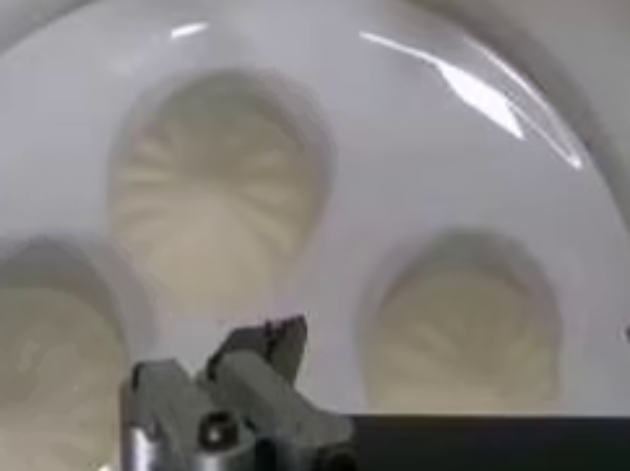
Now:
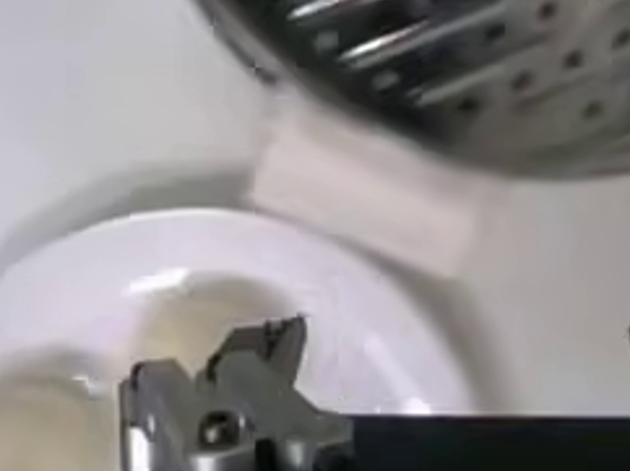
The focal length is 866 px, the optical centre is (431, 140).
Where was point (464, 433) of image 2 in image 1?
on the gripper
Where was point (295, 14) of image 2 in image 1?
out of view
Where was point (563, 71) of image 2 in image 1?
out of view
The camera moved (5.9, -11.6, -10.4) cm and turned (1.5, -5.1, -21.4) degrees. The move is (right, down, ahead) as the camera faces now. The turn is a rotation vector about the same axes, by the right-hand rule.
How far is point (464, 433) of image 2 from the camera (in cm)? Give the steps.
Same point in image 1: it moves with the camera, so can't triangulate
Depth ~ 16.1 cm
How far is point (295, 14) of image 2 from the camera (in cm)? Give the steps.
Same point in image 1: out of view, so can't triangulate
Depth ~ 34.0 cm
